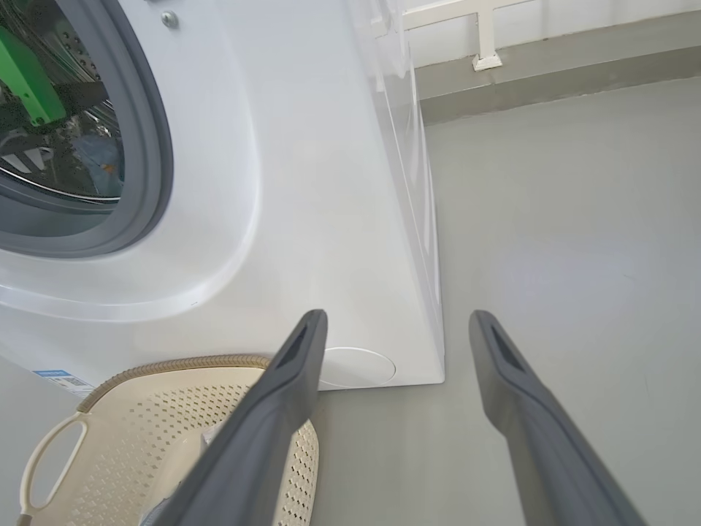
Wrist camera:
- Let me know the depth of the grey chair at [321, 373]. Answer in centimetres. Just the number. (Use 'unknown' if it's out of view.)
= unknown
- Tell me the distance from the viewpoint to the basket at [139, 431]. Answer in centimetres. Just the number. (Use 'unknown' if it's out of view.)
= 48.7
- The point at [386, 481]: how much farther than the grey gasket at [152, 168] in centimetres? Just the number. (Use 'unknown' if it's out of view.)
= 13.2
